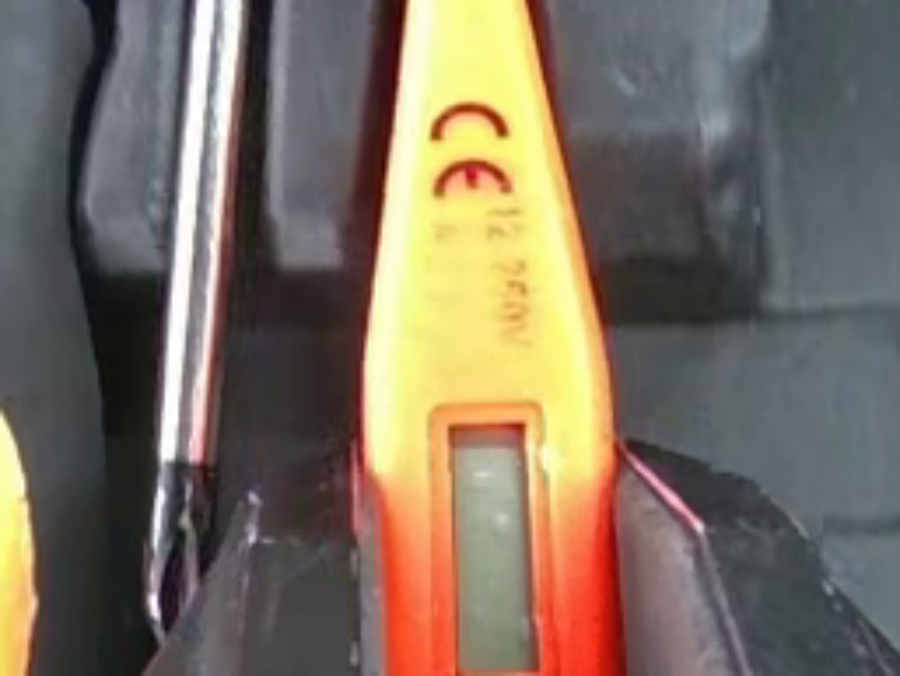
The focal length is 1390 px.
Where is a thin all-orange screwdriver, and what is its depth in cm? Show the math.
Pixel: (460, 316)
Edge pixels: (366, 471), (618, 464)
Size in pixels = √((618 - 366)² + (471 - 464)²) = 252 px
Real size ≈ 1.7 cm
Depth = focal length · real size / size in pixels = 1390 · 1.7 / 252 = 9.4 cm
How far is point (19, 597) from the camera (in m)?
0.109
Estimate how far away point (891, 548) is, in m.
0.117
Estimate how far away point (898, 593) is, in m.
0.116
